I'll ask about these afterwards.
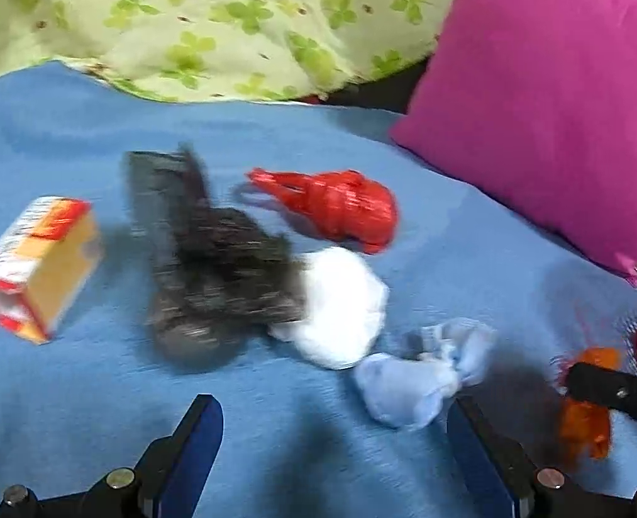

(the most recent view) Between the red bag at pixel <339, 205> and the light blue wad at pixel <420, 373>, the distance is 14 centimeters.
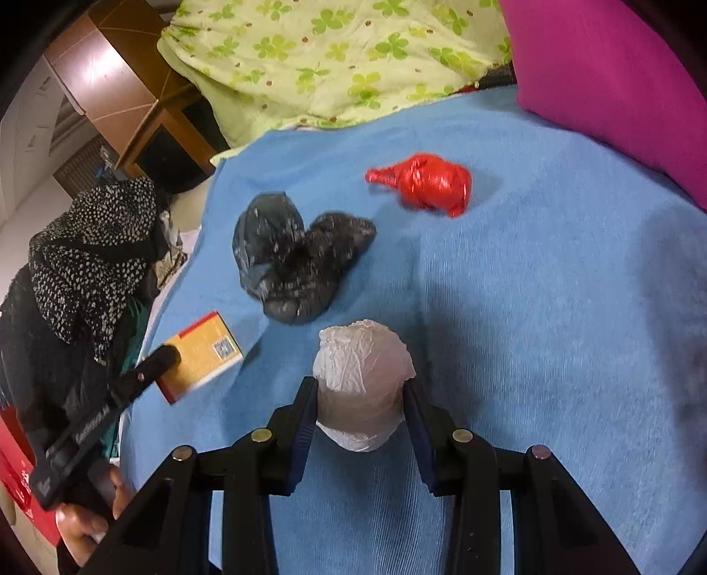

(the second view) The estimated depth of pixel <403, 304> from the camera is 19 centimeters.
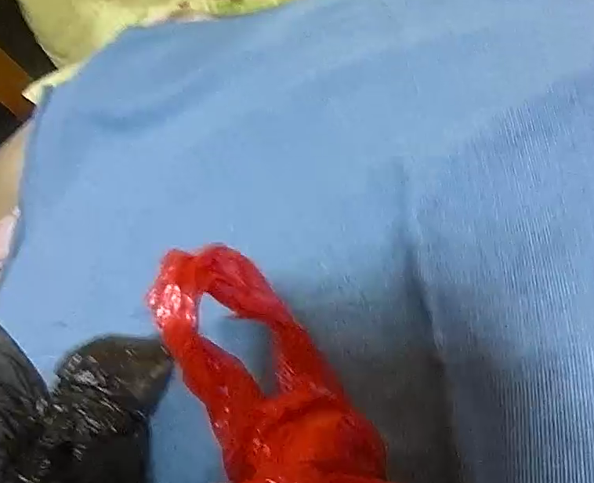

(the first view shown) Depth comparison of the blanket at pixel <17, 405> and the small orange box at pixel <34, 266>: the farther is the small orange box.
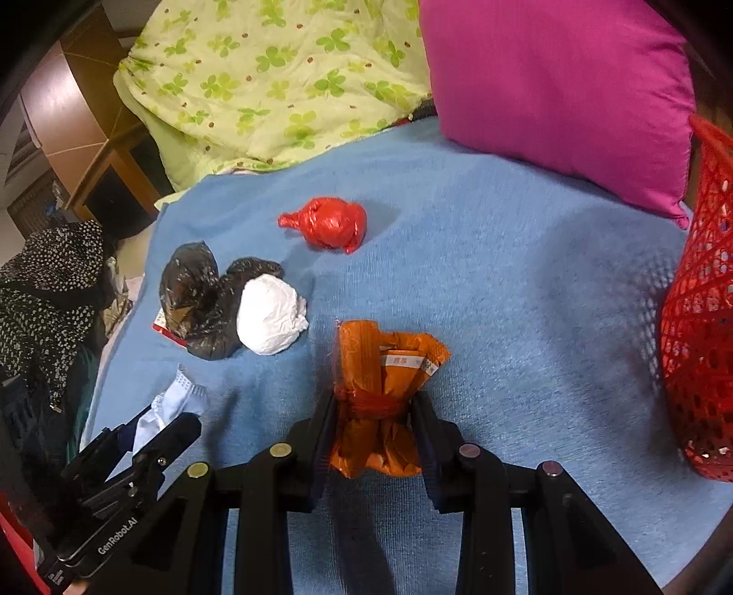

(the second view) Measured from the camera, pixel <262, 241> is 19 centimeters away.
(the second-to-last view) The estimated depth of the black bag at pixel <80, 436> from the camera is 17 centimeters.
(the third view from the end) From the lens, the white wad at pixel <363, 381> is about 11 centimeters away.
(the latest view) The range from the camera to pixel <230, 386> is 21 centimeters.
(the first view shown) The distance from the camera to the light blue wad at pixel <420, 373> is 16 centimeters.
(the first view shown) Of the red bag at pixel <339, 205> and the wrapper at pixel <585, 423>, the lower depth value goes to the wrapper.
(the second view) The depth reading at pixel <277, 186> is 46 centimeters.
